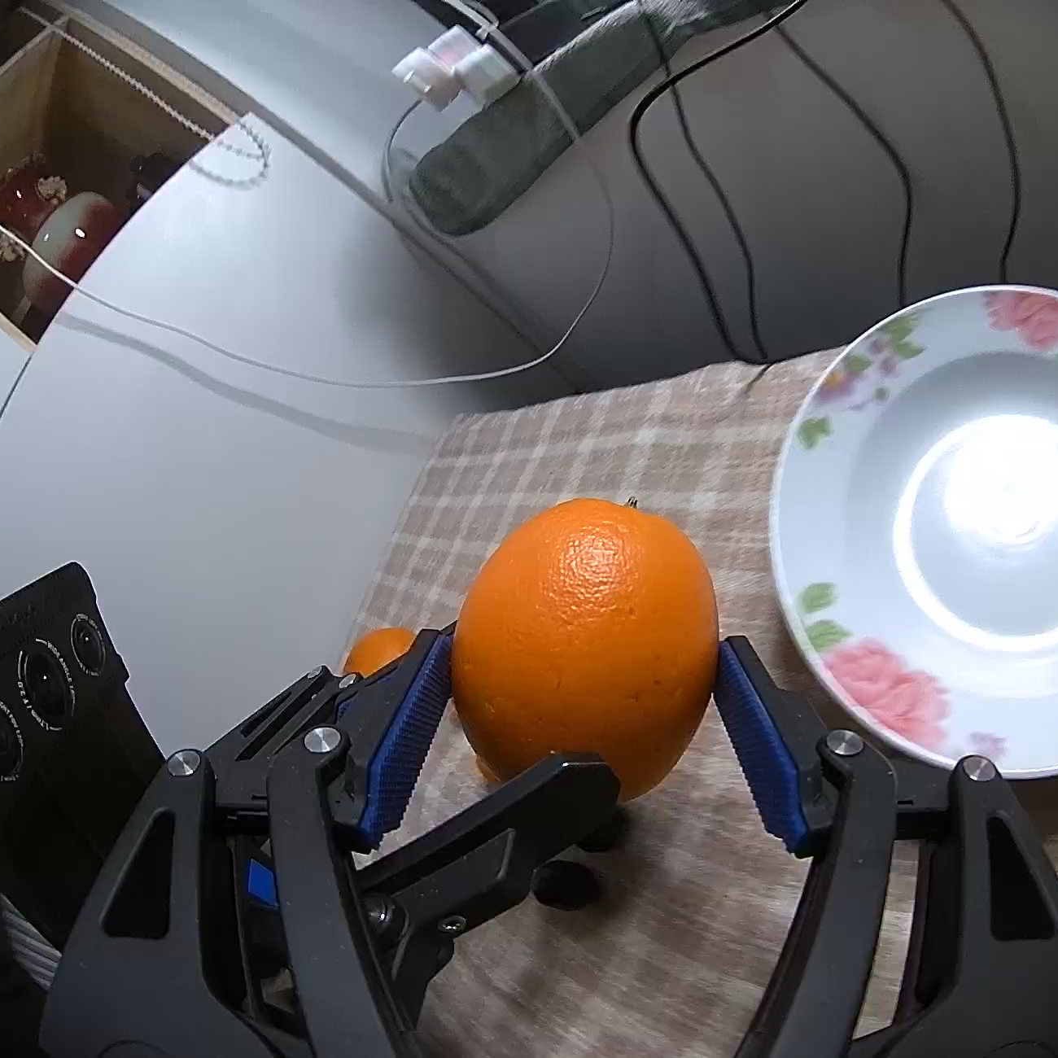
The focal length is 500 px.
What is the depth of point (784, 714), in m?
0.082
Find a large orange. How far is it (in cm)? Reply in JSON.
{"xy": [588, 622], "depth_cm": 9.8}
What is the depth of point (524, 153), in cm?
30.5
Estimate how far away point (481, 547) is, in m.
0.335
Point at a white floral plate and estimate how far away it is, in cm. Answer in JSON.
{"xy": [1000, 483], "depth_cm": 13.2}
